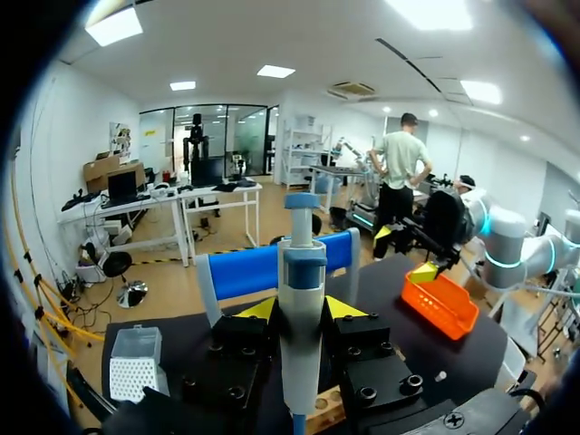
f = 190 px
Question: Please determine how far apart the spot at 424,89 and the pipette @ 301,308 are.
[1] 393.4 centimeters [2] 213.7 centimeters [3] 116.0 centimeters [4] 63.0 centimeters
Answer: 1

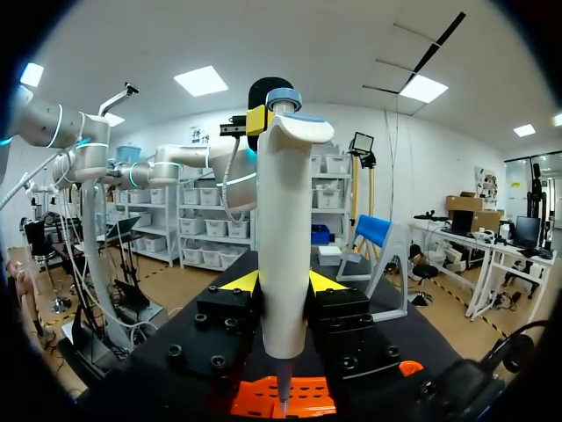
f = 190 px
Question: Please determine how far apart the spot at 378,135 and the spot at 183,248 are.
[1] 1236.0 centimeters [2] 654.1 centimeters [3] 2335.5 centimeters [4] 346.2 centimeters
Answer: 4

